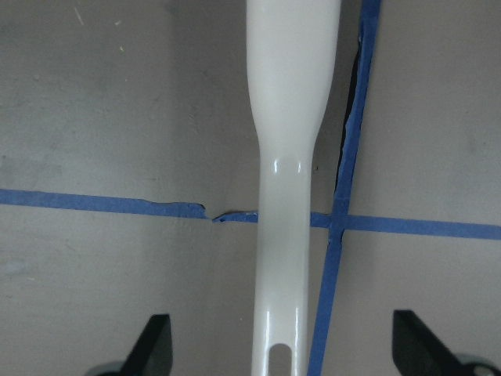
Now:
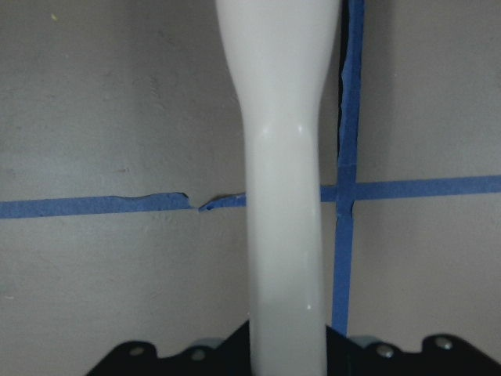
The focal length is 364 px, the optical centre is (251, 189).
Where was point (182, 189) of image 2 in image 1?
[201, 201]
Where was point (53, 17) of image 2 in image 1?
[121, 49]
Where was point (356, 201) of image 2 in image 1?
[346, 230]
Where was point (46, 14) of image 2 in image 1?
[116, 46]
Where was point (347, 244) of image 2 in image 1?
[334, 266]
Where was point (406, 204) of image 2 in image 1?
[388, 238]
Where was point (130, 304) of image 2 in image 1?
[138, 297]
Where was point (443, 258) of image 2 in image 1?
[415, 289]
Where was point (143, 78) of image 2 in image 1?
[185, 106]
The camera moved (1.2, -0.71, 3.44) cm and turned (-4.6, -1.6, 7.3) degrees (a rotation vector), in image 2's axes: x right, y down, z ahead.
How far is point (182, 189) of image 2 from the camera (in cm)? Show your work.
Same point in image 1: (201, 201)
Lens distortion: small
With the camera's turn undone = (201, 201) rotated by (4.6, 1.6, -7.3) degrees = (211, 177)
Shift in x = 211 − 182 = 29 px
Pixels from centre = 211 − 251 = -40 px
Depth = (focal length × move right − pixels from centre × move ahead) / shift = (364 × 1.2 − (-40) × 3.44) / 29 = (436.8 − (-137.6)) / 29 = 574.4 / 29 = 19.8 cm
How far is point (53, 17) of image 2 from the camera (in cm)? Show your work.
Same point in image 1: (121, 49)
Lens distortion: small
With the camera's turn undone = (121, 49) rotated by (4.6, 1.6, -7.3) degrees = (109, 34)
Shift in x = 109 − 53 = 56 px
Pixels from centre = 109 − 251 = -142 px
Depth = (focal length × move right − pixels from centre × move ahead) / shift = (364 × 1.2 − (-142) × 3.44) / 56 = (436.8 − (-488.48)) / 56 = 925.28 / 56 = 16.5 cm
